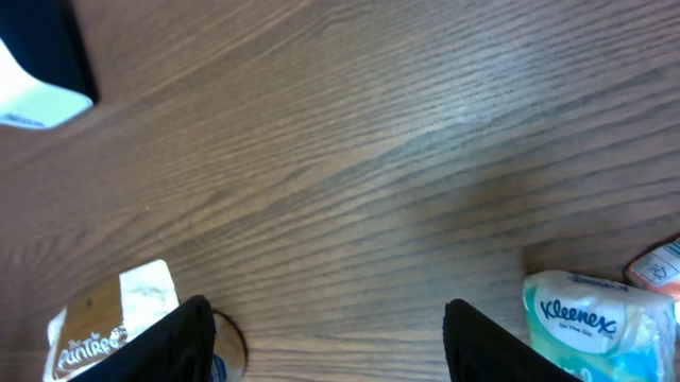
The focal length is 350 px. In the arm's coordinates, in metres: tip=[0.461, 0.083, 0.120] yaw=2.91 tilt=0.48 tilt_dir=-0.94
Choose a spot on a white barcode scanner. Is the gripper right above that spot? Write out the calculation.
White barcode scanner: at (48, 93)
Where the gripper would land: (413, 223)
Gap right in the picture ≈ -0.285 m
Gap up in the picture ≈ 0.088 m
Picture right, in the arm's axes = (cos(yaw), sin(yaw)) = (cos(2.91), sin(2.91)) = (-0.973, 0.230)
Picture up, in the arm's axes = (-sin(yaw), cos(yaw)) = (-0.230, -0.973)
Move = gap right * picture right + gap up * picture up = -0.285 * (-0.973, 0.230) + 0.088 * (-0.230, -0.973) = (0.257, -0.151) m
New position = tip + move = (0.461, 0.083) + (0.257, -0.151) = (0.718, -0.068) m
Length of the move = sqrt(0.257^2 + (-0.151)^2) = 0.298 m
Lined up (within 0.02 m)? 0.298 >= 0.02, so no
